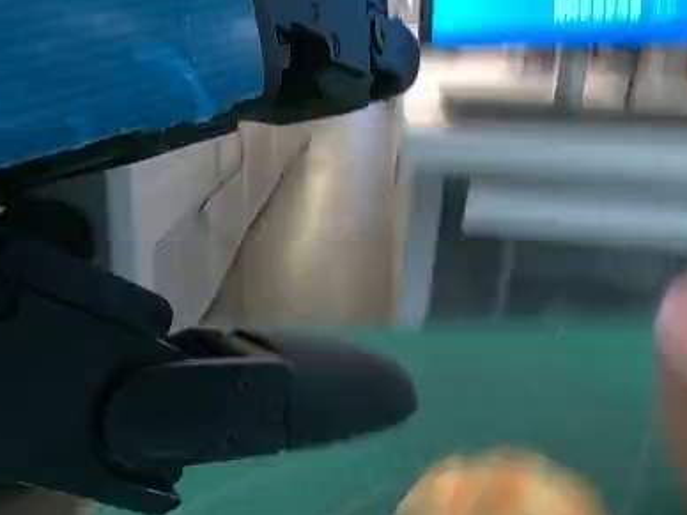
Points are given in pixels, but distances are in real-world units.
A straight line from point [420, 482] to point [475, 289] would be 37.4 inches long.
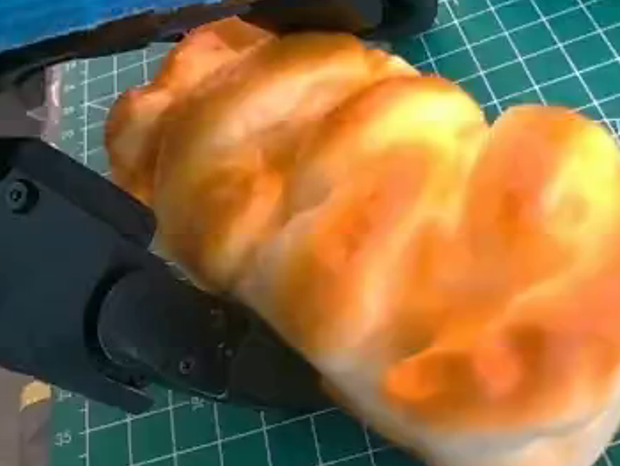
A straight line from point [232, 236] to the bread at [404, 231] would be 1.1 inches long.
